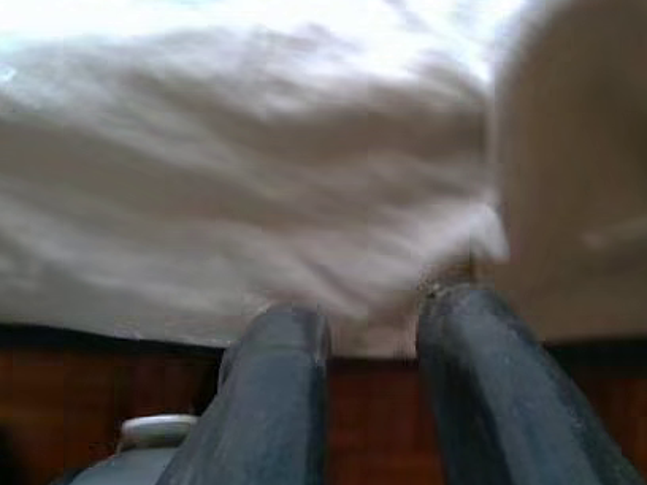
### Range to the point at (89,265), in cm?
Close to 24.0 centimeters.

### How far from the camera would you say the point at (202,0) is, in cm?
Around 20.8 centimeters.

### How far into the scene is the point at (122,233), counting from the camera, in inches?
The depth is 9.1 inches.

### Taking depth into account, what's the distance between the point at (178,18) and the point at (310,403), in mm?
roughly 172 millimeters

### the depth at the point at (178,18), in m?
Maybe 0.208 meters.

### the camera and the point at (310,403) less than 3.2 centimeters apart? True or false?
False

